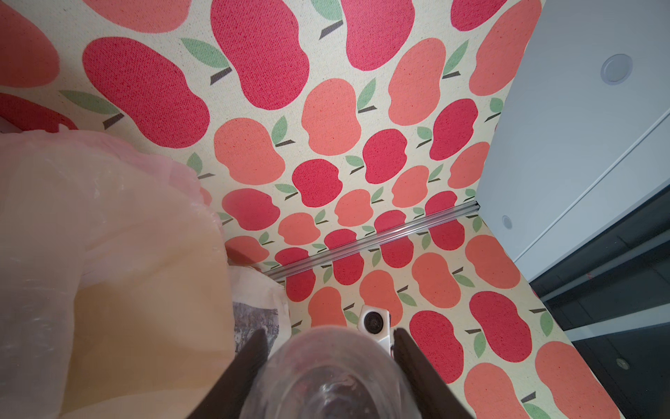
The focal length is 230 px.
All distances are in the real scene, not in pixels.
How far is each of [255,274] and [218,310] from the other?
43.6cm

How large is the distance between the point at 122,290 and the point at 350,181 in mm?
543

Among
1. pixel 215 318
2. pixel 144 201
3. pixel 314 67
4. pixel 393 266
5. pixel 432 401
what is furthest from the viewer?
pixel 393 266

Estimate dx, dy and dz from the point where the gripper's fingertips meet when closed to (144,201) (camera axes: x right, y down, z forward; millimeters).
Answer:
(-184, -54, 136)

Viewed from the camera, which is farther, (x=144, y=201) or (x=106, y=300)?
(x=106, y=300)

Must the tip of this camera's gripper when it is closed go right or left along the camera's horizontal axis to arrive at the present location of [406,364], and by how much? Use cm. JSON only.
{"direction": "right", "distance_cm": 2.5}

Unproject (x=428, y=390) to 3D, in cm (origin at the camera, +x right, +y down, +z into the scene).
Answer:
(2.6, 4.7, 6.3)

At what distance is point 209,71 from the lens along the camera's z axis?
0.393 metres

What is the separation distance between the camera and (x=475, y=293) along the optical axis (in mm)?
781

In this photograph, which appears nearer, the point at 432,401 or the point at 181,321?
the point at 432,401

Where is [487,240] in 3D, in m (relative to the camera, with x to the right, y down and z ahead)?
(0.579, 0.120, 0.862)

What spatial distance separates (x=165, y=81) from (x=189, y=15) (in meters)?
0.107

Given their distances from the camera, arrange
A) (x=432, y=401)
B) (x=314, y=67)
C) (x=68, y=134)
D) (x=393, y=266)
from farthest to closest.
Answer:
(x=393, y=266), (x=314, y=67), (x=68, y=134), (x=432, y=401)

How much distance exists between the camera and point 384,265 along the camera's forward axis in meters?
0.900

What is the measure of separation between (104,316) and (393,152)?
64.9 centimetres

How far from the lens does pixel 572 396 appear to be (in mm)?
608

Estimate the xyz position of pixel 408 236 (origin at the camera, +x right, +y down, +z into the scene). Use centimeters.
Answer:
(31.1, 11.8, 93.9)

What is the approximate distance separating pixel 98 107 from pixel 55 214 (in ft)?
1.175

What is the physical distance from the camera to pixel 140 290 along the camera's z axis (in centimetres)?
30.0

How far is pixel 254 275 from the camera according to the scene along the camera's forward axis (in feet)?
2.296

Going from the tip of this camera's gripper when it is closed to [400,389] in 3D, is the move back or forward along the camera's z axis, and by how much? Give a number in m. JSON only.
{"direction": "back", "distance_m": 0.017}

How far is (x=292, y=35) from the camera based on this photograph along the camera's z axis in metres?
0.389

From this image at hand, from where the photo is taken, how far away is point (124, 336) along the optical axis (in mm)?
287

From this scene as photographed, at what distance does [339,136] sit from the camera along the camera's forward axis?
0.570 meters

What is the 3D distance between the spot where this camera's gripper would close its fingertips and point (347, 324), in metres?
0.801

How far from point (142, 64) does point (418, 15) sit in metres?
0.467

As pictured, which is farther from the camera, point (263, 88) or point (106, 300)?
point (263, 88)
